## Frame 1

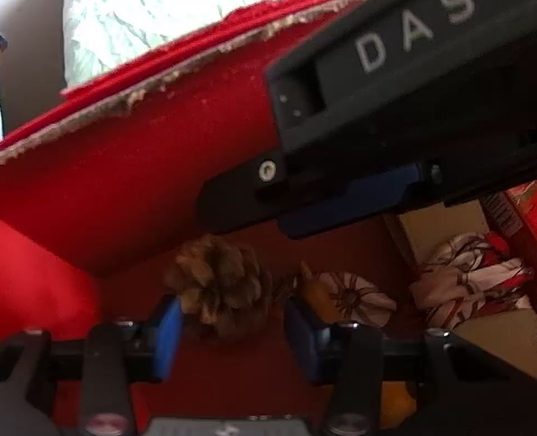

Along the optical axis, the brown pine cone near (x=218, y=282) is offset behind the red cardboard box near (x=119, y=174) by 1.5 inches.
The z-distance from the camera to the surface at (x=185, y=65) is 4.3 inches.
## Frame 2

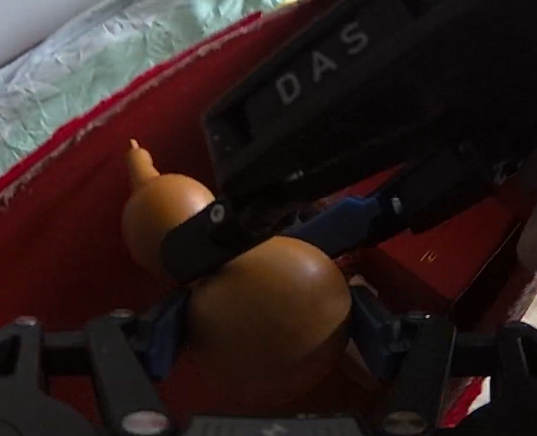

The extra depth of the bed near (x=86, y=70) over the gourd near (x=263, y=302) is 12.1 inches.
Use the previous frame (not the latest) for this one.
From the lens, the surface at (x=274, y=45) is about 4.7 inches away.
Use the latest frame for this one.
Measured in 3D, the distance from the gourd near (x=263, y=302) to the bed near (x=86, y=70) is 16.0 inches.
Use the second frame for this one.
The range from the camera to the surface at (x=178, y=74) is 8.3 inches.
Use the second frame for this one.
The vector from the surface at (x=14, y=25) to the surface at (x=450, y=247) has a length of 21.6 inches.
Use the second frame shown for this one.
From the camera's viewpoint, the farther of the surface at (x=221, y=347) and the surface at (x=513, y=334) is the surface at (x=221, y=347).
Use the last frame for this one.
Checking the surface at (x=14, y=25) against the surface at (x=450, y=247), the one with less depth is the surface at (x=450, y=247).
